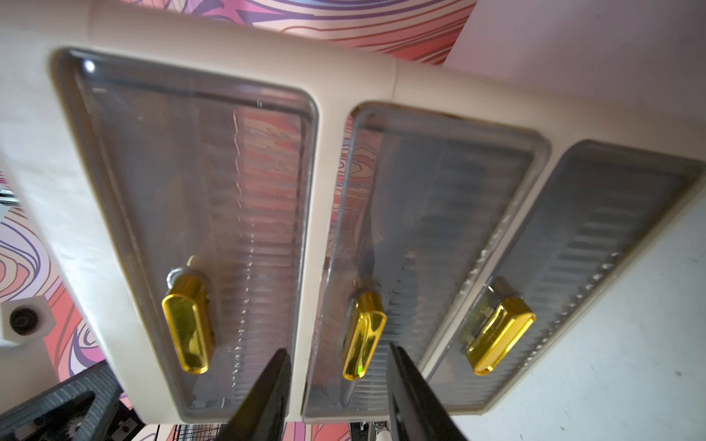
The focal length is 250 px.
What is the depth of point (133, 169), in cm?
7.7
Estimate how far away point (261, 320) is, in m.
0.11
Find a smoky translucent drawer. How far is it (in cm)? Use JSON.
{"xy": [197, 144], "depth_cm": 7.5}
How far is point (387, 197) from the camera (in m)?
0.09
